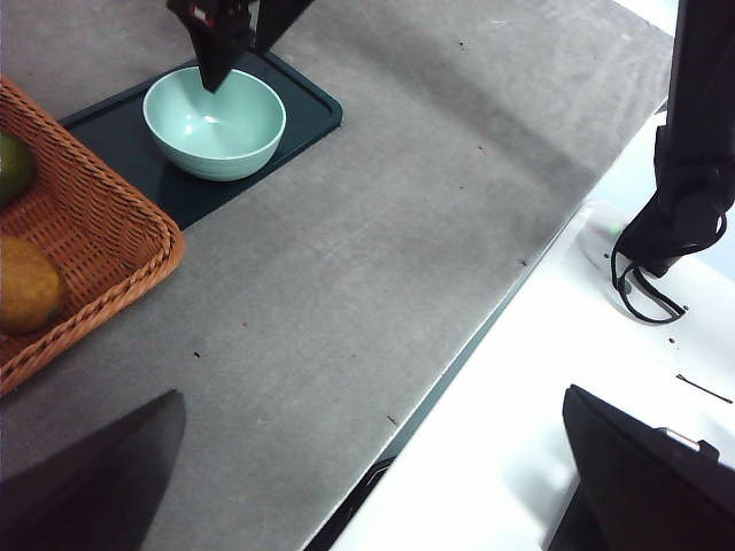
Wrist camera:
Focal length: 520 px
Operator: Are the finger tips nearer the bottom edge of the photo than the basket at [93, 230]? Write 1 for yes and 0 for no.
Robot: 1
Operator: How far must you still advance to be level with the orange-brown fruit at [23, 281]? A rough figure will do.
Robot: about 217 mm
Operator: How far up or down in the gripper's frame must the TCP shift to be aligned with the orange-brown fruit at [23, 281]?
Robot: 53 mm down
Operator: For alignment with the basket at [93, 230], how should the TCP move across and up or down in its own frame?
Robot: 226 mm left; 41 mm down
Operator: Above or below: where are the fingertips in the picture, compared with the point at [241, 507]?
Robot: above
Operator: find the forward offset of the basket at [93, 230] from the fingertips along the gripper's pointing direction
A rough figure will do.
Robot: about 300 mm
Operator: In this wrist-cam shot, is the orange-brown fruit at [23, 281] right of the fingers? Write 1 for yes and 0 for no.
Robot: 0
